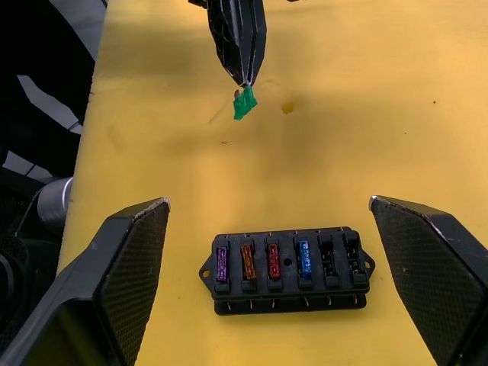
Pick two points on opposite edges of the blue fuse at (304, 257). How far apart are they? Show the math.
Actual size ≈ 2.0 cm
Edge pixels: (303, 240), (307, 278)
Size in the image = √((307 − 303)² + (278 − 240)²) = 38 px
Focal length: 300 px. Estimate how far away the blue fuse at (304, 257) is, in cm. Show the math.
Distance = focal length × actual size / size in the image = 300 × 2.0 / 38 = 15.8 cm
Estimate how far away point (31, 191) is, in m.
0.370
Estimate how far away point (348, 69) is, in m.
0.270
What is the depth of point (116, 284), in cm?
6.3
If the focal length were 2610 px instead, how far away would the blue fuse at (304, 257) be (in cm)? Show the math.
Distance = focal length × actual size / size in the image = 2610 × 2.0 / 38 = 137.4 cm
